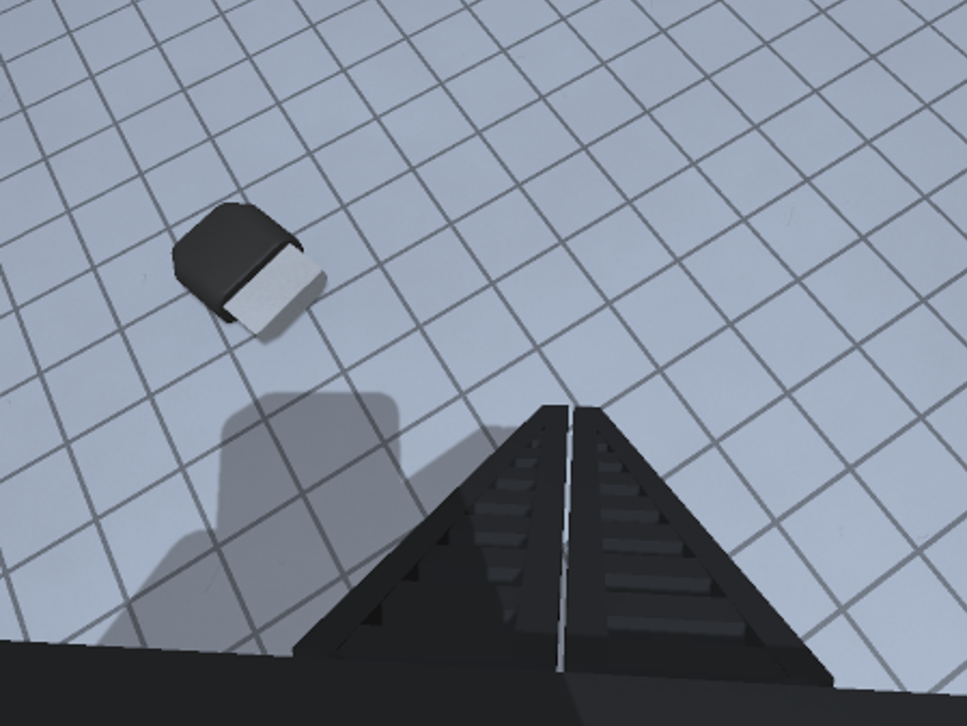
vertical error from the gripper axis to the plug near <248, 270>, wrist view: Up 2 centimetres
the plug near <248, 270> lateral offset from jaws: Left 8 centimetres
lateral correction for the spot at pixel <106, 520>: Left
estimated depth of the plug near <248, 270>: 18 centimetres
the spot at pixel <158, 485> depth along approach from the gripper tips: 4 centimetres
